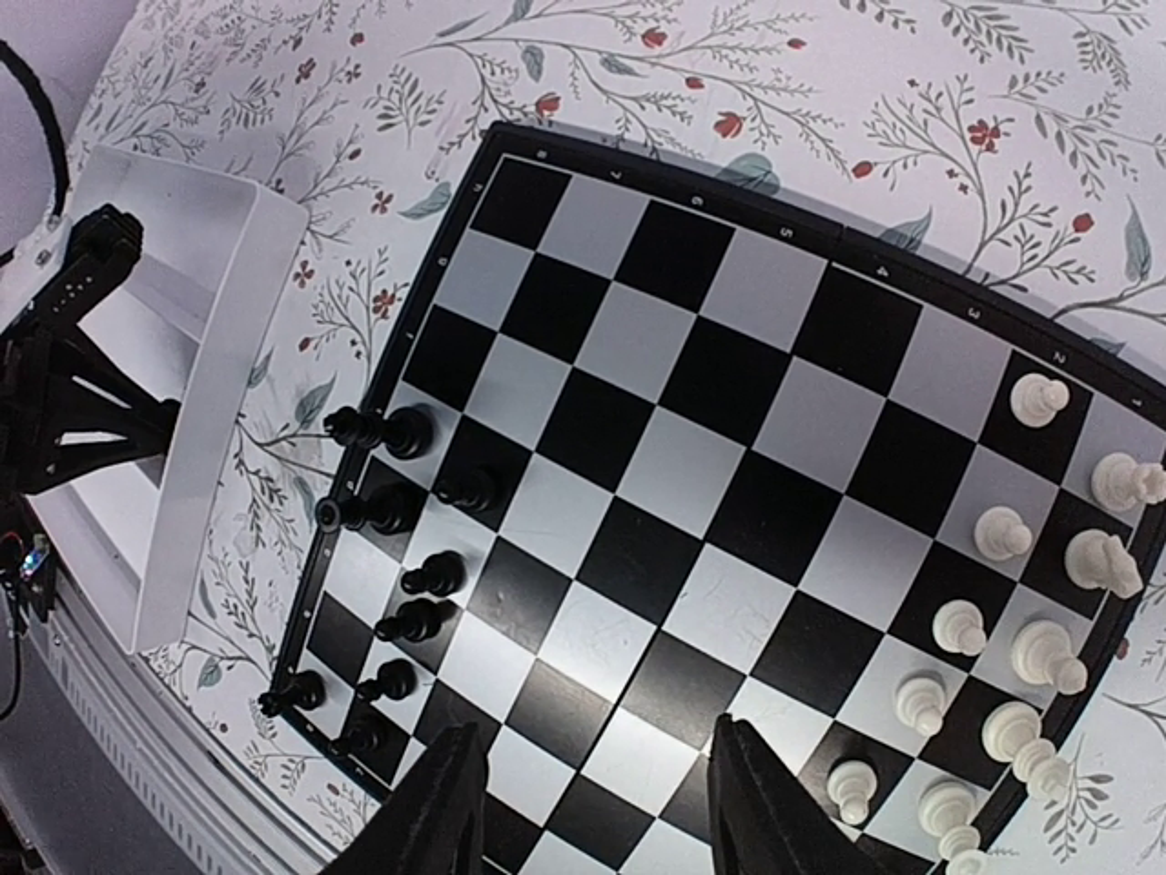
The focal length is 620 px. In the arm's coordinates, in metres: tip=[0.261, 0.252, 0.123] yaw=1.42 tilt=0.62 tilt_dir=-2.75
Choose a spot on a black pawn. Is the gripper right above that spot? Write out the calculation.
Black pawn: pixel (439, 575)
Going straight down, the gripper lands at: (703, 625)
Gap right in the image: about -0.090 m
Gap up in the image: about 0.014 m
Image right, in the arm's axes = (cos(yaw), sin(yaw)) = (cos(1.42), sin(1.42)) = (0.150, 0.989)
Image up, in the arm's axes = (-sin(yaw), cos(yaw)) = (-0.989, 0.150)
Move = gap right * image right + gap up * image up = -0.090 * (0.150, 0.989) + 0.014 * (-0.989, 0.150) = (-0.027, -0.087) m
Goal = tip + move = (0.261, 0.252) + (-0.027, -0.087) = (0.234, 0.165) m
Length of the move = sqrt((-0.027)^2 + (-0.087)^2) = 0.091 m
Lined up (within 0.02 m)? 0.091 >= 0.02, so no
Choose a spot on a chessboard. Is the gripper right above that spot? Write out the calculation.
Chessboard: pixel (711, 447)
Going straight down, the gripper lands at: (703, 625)
Gap right in the image: about 0.003 m
Gap up in the image: about 0.055 m
Image right, in the arm's axes = (cos(yaw), sin(yaw)) = (cos(1.42), sin(1.42)) = (0.150, 0.989)
Image up, in the arm's axes = (-sin(yaw), cos(yaw)) = (-0.989, 0.150)
Move = gap right * image right + gap up * image up = 0.003 * (0.150, 0.989) + 0.055 * (-0.989, 0.150) = (-0.054, 0.011) m
Goal = tip + move = (0.261, 0.252) + (-0.054, 0.011) = (0.207, 0.263) m
Length of the move = sqrt((-0.054)^2 + 0.011^2) = 0.055 m
Lined up (within 0.02 m)? 0.055 >= 0.02, so no
